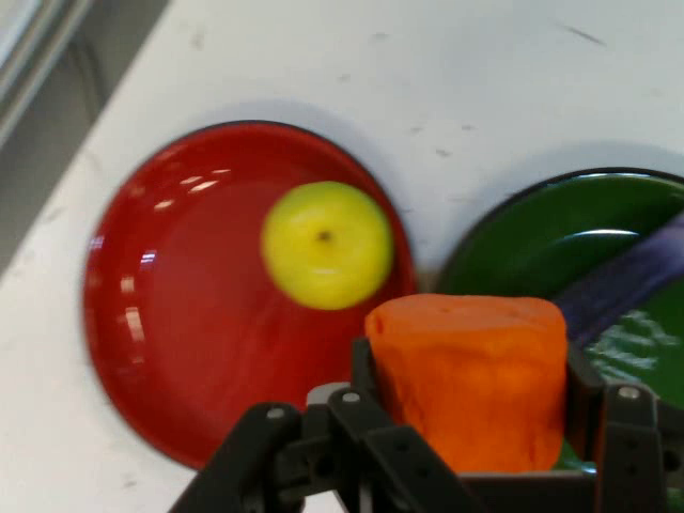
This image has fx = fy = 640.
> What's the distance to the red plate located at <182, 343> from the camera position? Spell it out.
forty-seven centimetres
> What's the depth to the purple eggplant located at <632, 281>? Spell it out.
thirty-seven centimetres
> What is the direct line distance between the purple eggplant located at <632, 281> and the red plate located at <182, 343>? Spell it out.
thirty centimetres
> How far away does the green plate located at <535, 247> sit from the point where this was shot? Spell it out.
forty-two centimetres
